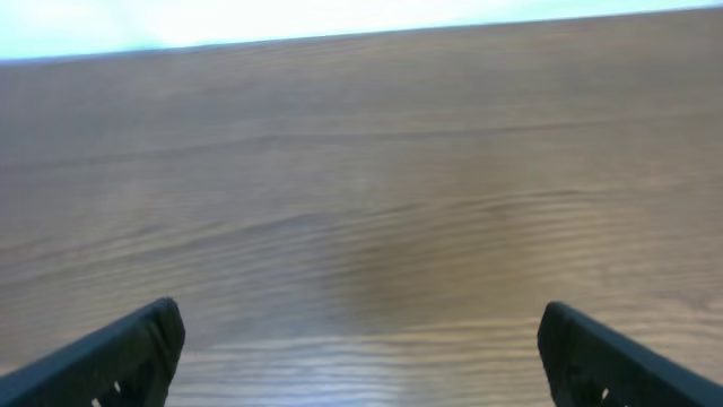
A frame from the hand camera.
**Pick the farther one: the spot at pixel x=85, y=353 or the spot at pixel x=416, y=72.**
The more distant is the spot at pixel x=416, y=72.

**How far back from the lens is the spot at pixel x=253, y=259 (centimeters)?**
Close to 36.8 centimeters.

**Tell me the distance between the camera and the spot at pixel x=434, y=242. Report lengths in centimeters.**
The camera is 37.2 centimeters from the spot at pixel x=434, y=242.

